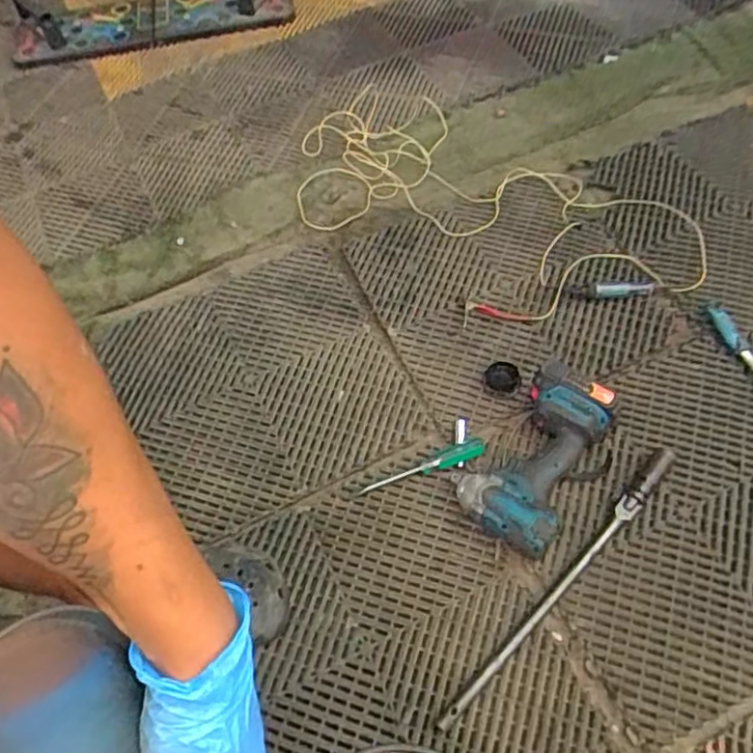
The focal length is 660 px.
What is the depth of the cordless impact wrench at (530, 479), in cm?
85.1
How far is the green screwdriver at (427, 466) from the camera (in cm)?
88.8
